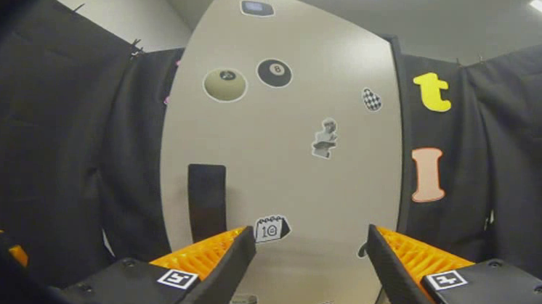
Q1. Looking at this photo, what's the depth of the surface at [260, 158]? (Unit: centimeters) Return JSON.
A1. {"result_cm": 25.5}

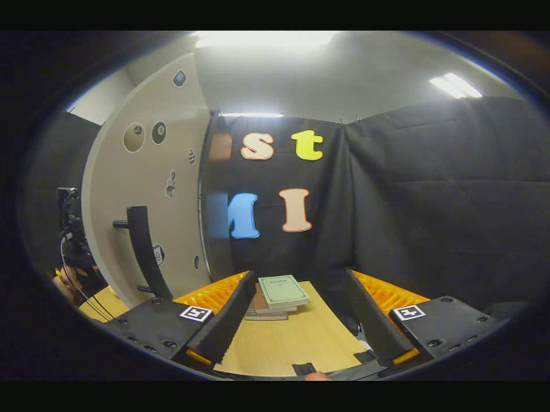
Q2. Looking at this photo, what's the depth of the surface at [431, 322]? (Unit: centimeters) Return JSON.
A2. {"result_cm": 4.7}

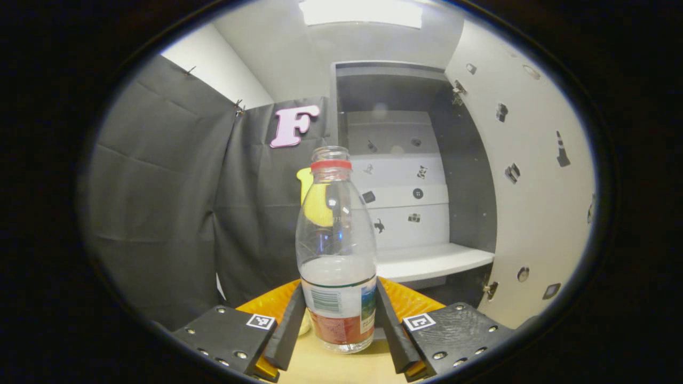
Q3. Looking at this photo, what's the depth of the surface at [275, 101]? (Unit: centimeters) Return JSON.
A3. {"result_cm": 222.4}

